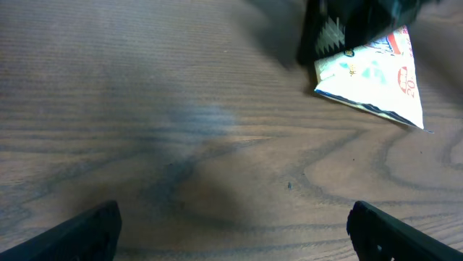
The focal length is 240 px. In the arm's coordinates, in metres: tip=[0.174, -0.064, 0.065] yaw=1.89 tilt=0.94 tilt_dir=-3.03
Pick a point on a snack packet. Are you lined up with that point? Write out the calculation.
Snack packet: pixel (365, 75)
Going straight down, the gripper lands at: (200, 227)
Offset right in the image ~ 0.169 m
Offset up in the image ~ 0.157 m
Image right, in the arm's axes = (cos(yaw), sin(yaw)) = (cos(1.89), sin(1.89)) = (-0.314, 0.949)
Image up, in the arm's axes = (-sin(yaw), cos(yaw)) = (-0.949, -0.314)
Move = offset right * image right + offset up * image up = 0.169 * (-0.314, 0.949) + 0.157 * (-0.949, -0.314) = (-0.202, 0.111) m
Target = tip + move = (0.174, -0.064) + (-0.202, 0.111) = (-0.028, 0.047) m
Length of the move = sqrt((-0.202)**2 + 0.111**2) = 0.230 m
Lined up (within 0.02 m)? 0.230 >= 0.02, so no
